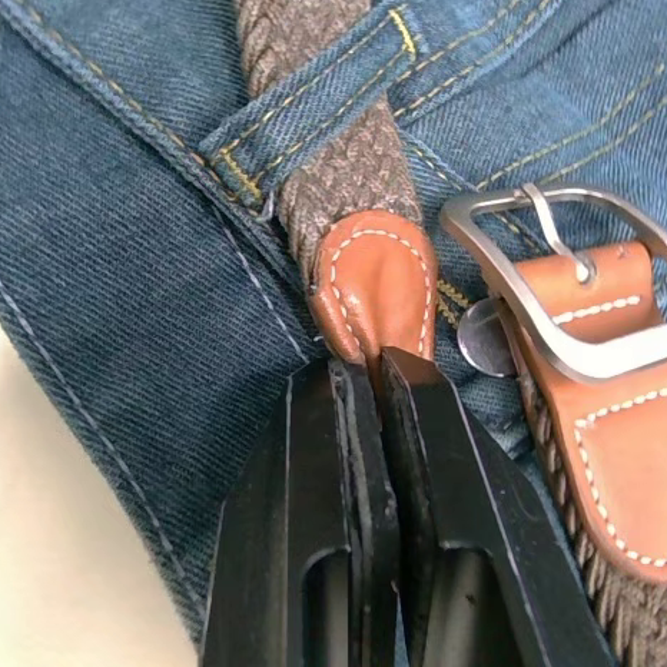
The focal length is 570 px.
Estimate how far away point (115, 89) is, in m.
0.097
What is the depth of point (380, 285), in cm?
9.5
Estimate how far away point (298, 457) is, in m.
0.066
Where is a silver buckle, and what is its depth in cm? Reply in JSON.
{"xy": [590, 362], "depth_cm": 9.2}
